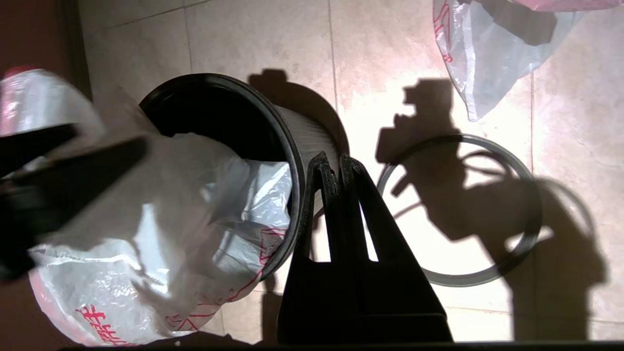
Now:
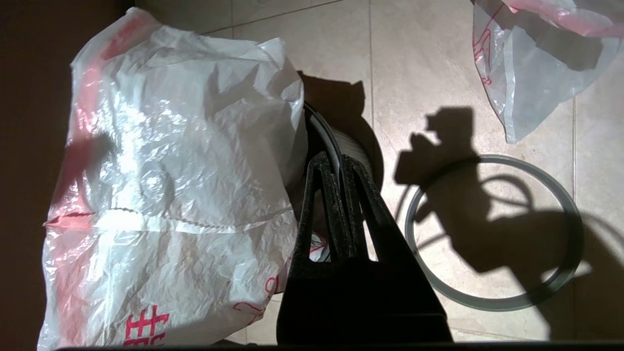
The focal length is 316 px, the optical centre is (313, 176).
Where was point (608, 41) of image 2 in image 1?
[562, 15]
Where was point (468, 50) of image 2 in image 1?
[428, 26]
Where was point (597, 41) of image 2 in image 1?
[551, 15]
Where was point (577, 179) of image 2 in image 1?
[536, 154]
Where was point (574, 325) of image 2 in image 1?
[534, 294]
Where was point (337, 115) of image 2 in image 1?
[300, 99]
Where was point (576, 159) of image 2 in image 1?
[535, 134]
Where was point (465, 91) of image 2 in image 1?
[428, 69]
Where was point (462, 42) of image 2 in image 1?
[422, 18]
